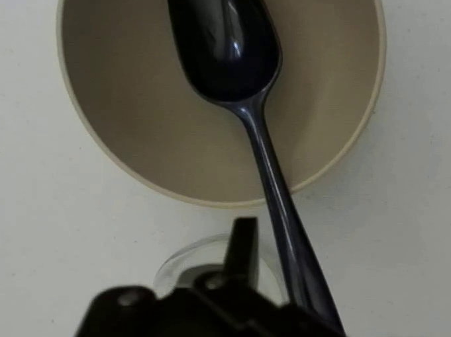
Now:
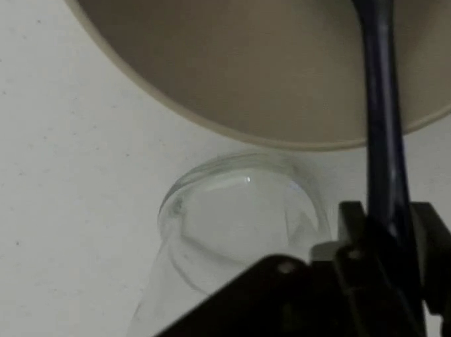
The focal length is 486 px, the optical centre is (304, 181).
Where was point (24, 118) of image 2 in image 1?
[64, 216]
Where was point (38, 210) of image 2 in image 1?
[68, 290]
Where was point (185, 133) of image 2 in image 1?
[175, 222]
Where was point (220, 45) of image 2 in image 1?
[184, 148]
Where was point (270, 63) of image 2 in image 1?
[217, 157]
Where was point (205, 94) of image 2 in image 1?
[167, 175]
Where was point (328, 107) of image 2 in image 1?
[250, 180]
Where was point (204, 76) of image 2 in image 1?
[169, 165]
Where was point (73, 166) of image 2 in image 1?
[95, 252]
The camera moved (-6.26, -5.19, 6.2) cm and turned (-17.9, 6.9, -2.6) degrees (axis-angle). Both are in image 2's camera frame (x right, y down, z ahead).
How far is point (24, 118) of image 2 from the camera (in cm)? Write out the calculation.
In image 1: (64, 216)
Lens distortion: small
Without the rotation = (64, 216) rotated by (17.9, -6.9, 2.6) degrees = (-21, 45)
Disparity in y = 45 - 118 = -73 px
Pixels from centre = 45 - 181 = -136 px
Depth = (focal length × move down - pixels from centre × move ahead) / disparity = (486 × (-5.19) - (-136) × 6.2) / (-73) = (-2522.34 - (-843.2)) / (-73) = -1679.14 / (-73) = 23.0 cm
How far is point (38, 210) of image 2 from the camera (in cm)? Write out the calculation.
In image 1: (68, 290)
Lens distortion: small
Without the rotation = (68, 290) rotated by (17.9, -6.9, 2.6) degrees = (-6, 126)
Disparity in y = 126 - 210 = -84 px
Pixels from centre = 126 - 181 = -55 px
Depth = (focal length × move down - pixels from centre × move ahead) / disparity = (486 × (-5.19) - (-55) × 6.2) / (-84) = (-2522.34 - (-341)) / (-84) = -2181.34 / (-84) = 26.0 cm
